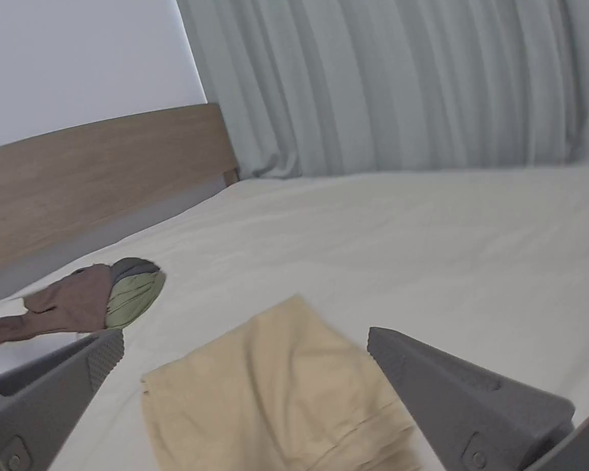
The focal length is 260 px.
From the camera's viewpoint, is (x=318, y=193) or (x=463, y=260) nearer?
(x=463, y=260)

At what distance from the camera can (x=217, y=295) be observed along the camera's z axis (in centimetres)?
48.6

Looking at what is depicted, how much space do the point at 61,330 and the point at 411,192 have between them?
3.109ft

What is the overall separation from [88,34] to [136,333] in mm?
1252

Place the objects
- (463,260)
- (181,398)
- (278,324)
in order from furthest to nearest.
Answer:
(463,260) → (278,324) → (181,398)

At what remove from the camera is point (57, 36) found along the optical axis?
609mm

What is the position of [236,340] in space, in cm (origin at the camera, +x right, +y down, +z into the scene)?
(-7.0, 13.5, 32.4)

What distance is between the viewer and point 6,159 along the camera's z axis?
0.529 meters

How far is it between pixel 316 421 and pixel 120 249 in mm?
821

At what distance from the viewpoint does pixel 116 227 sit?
0.907 metres

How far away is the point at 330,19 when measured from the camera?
847 mm

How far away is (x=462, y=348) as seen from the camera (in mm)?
287

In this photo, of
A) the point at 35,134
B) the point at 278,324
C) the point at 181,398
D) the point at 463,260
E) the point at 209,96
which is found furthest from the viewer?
the point at 209,96

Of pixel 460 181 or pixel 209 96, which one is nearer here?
pixel 460 181

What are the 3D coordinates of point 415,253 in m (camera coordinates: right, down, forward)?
(0.231, 0.038, 0.494)

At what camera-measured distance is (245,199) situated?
1.058 metres

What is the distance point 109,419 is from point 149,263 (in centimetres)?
38.8

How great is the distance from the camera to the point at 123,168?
90.5 centimetres

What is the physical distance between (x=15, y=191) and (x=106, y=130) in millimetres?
431

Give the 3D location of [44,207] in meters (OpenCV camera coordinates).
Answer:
(-0.860, -0.074, 0.658)

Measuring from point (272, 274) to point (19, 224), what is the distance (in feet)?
2.859

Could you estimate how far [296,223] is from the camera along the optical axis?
2.451 ft

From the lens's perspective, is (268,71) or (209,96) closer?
(268,71)
